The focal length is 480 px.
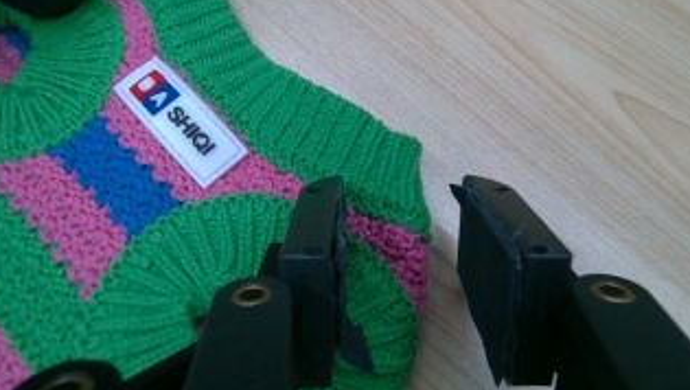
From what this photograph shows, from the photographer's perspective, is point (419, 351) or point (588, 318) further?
point (419, 351)

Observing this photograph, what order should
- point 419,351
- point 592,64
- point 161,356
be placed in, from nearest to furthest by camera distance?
point 161,356, point 419,351, point 592,64

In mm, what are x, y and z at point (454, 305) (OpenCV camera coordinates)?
(26, 26, 112)

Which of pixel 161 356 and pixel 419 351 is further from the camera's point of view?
pixel 419 351

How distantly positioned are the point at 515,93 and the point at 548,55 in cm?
1.7

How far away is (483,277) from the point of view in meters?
0.081

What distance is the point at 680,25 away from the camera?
13.9 cm

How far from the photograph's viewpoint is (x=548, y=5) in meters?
0.143

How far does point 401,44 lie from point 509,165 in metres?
0.047

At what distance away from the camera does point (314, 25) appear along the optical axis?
0.466 ft

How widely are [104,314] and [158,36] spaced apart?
6.6 cm

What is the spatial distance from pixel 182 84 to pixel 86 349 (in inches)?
2.25

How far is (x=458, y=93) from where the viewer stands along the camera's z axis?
5.21 inches

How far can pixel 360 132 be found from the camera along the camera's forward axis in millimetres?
106

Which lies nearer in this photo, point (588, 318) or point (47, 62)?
point (588, 318)

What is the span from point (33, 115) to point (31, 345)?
62mm

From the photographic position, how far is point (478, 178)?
93mm

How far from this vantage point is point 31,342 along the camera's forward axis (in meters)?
0.088

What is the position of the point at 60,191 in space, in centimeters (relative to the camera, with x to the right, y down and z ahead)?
(-5.7, -0.1, 9.8)

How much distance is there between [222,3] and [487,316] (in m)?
0.107

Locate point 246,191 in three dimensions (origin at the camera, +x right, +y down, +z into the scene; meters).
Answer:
(-0.020, -0.001, 0.097)

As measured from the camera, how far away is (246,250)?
92 millimetres

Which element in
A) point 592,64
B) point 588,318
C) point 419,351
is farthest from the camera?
point 592,64
